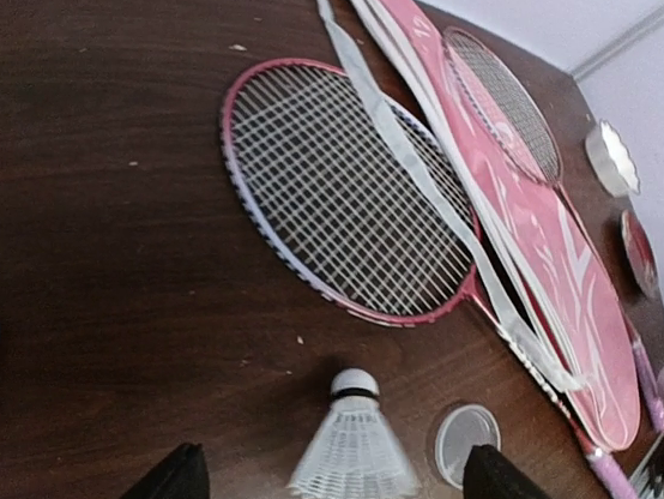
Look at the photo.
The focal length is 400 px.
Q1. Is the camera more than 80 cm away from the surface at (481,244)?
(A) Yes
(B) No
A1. B

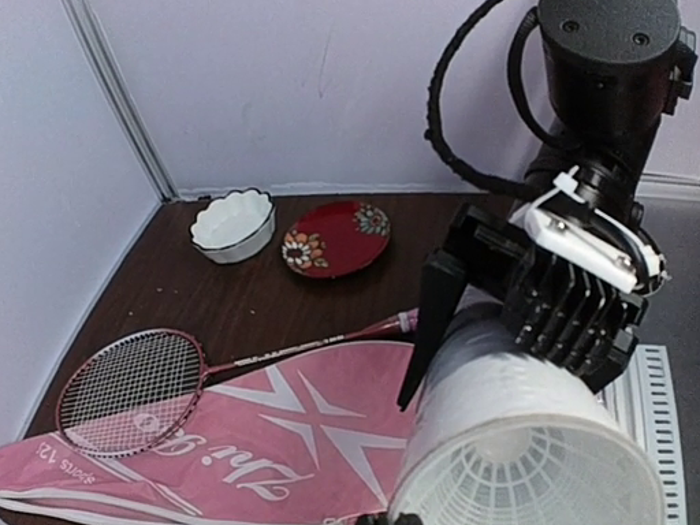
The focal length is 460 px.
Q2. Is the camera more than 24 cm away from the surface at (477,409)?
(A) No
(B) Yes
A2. A

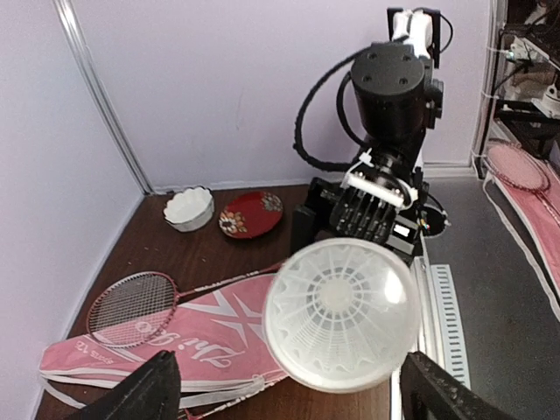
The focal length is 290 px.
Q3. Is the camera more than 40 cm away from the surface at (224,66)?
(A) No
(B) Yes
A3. B

